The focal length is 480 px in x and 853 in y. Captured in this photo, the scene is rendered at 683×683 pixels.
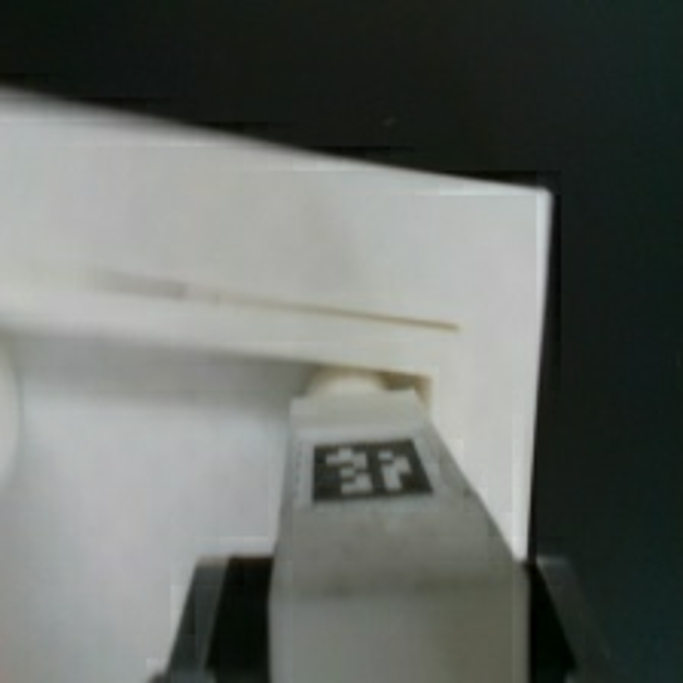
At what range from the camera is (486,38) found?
0.464 ft

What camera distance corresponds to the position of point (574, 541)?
156 mm

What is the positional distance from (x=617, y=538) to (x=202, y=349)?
136 millimetres

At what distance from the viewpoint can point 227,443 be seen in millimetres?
147

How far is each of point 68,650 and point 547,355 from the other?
0.521 ft

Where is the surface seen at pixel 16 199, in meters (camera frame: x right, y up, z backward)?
(-0.078, 0.018, -0.114)

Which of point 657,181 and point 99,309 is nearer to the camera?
point 99,309

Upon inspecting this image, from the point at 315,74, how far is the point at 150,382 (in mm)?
71

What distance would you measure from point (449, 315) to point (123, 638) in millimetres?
115

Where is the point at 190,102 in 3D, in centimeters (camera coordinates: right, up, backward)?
(-4.5, 3.8, -14.0)

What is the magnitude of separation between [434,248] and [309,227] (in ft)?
0.101

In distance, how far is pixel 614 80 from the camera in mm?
144

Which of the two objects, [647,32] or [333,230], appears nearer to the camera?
[333,230]

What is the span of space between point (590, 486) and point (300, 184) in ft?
0.355

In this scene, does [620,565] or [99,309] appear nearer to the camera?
[99,309]

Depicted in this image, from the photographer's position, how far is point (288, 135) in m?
0.142

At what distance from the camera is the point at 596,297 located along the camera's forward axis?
150 mm

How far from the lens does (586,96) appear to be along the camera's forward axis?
0.473 feet

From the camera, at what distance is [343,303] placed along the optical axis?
0.119 meters

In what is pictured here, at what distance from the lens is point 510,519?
0.124 meters

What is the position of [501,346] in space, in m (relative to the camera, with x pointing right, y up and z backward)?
(0.039, -0.001, -0.120)
